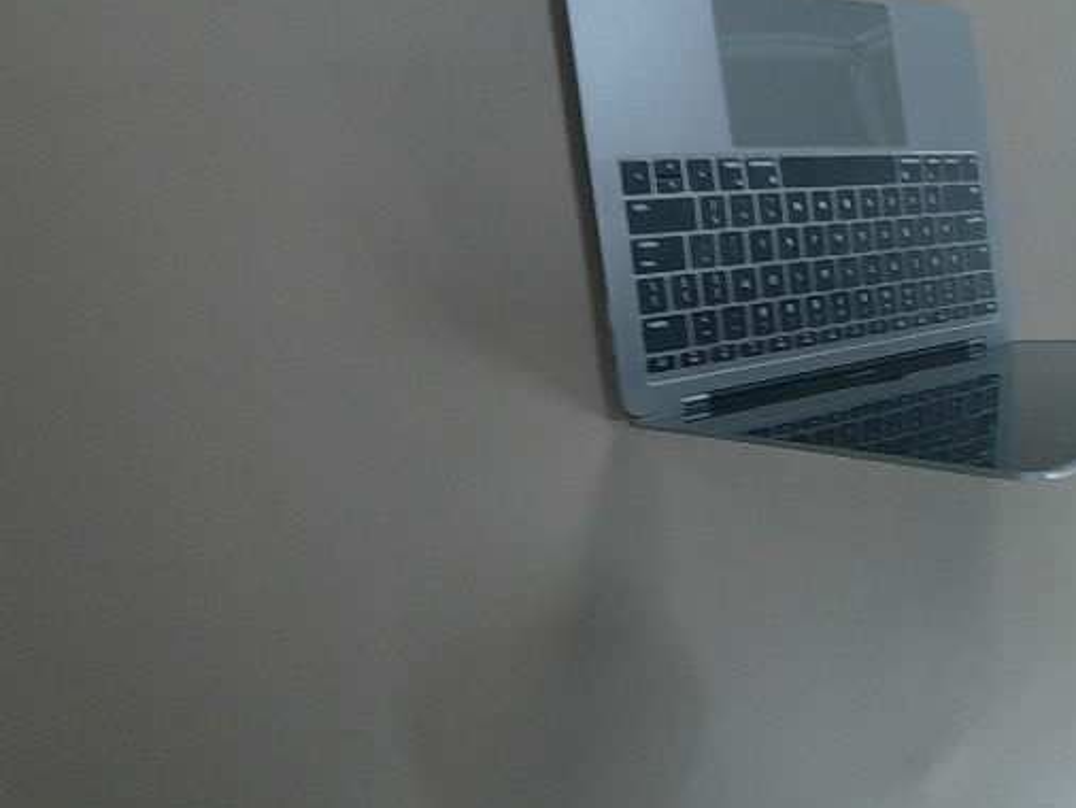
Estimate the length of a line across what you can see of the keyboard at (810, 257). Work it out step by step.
Physical size ~ 10.0 cm
Opposite edges: (797, 158), (822, 345)
Size in the image = sqrt((822 - 797)**2 + (345 - 158)**2) = 189 px
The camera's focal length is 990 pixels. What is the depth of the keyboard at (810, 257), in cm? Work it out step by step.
Depth = focal length * physical size / size in the image = 990 * 10.0 / 189 = 52.4 cm
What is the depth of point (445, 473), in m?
0.40
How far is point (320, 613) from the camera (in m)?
0.37
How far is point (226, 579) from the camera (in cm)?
34.7
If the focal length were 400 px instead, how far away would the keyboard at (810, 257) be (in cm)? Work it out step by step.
Depth = focal length * physical size / size in the image = 400 * 10.0 / 189 = 21.2 cm
